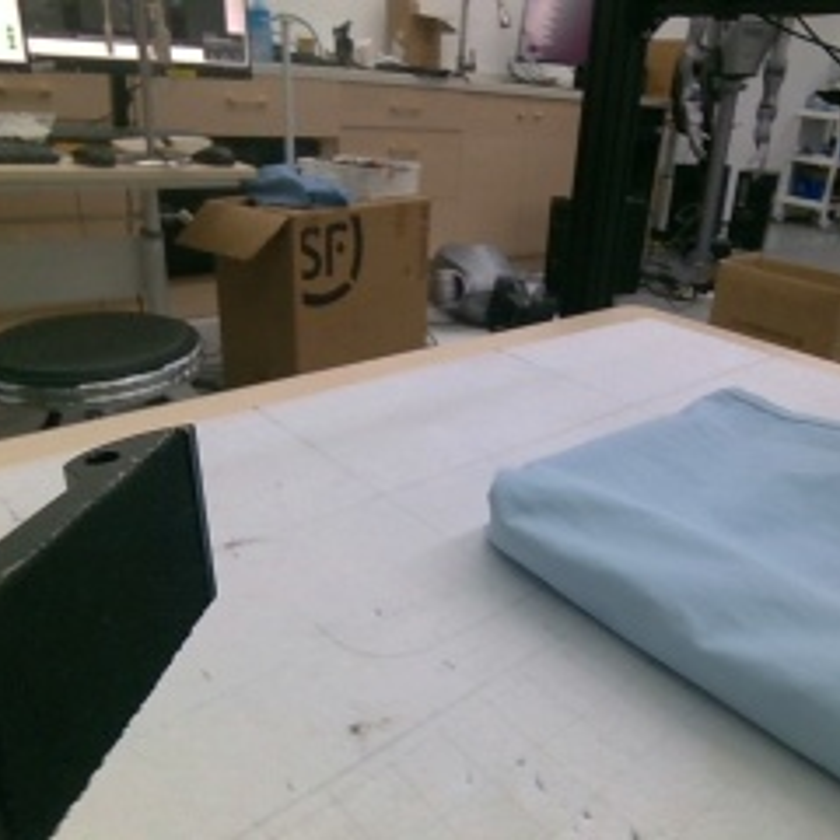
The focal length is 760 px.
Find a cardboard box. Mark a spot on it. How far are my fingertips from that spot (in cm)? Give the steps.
Where the fingertips would meet: pixel (562, 470), depth ≈ 11.4 cm
Cardboard box: pixel (302, 285), depth ≈ 179.2 cm
Forward = object depth − fingertip depth = 179.2 − 11.4 = 167.8 cm
Right of the fingertips ≈ -47.0 cm
Down from the fingertips ≈ -32.5 cm
Straight-line distance = √(forward² + right² + down²) = √(167.8² + (-47.0)² + (-32.5)²) = 177.3 cm
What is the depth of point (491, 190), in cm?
335.6
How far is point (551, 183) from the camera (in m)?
3.563
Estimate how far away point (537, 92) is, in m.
3.328
